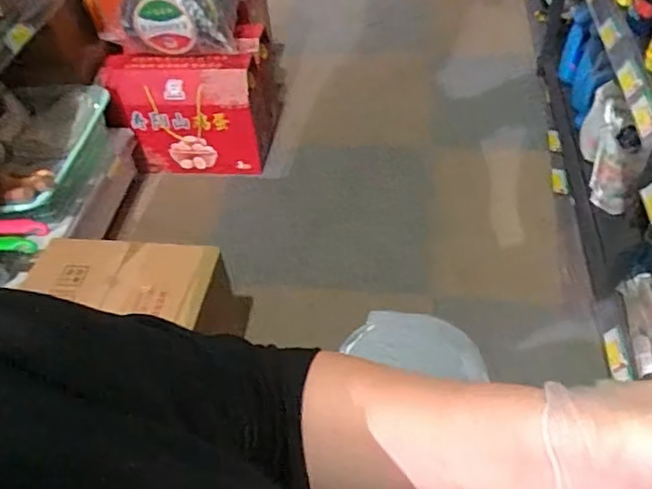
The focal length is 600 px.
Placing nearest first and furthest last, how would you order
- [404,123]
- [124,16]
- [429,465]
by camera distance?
[429,465], [124,16], [404,123]

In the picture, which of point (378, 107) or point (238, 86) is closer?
point (238, 86)

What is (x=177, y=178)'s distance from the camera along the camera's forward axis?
1593mm

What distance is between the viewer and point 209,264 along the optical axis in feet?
3.389

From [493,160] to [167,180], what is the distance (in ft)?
2.842

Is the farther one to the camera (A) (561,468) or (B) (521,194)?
(B) (521,194)

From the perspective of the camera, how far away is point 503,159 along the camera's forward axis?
5.277ft

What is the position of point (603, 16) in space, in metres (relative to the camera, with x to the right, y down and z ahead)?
(0.563, -0.462, 1.222)

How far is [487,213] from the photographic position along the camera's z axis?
1512 millimetres

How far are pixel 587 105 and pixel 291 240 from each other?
0.784 meters

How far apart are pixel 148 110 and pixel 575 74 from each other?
1081mm

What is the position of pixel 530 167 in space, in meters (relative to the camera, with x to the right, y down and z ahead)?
(0.526, -0.199, 1.551)

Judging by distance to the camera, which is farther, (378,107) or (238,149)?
(378,107)

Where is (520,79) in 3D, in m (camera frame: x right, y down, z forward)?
(0.576, -0.490, 1.788)

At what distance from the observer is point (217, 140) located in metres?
1.491

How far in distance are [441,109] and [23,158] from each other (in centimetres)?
113.9

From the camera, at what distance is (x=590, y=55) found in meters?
1.486

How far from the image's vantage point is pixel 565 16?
1.830 metres

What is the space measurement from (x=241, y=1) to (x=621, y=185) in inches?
40.34

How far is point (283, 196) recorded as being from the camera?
1.548m

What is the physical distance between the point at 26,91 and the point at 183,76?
0.345 metres

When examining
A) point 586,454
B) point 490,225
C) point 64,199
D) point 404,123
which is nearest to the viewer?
point 586,454

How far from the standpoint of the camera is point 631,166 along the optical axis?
3.947 feet
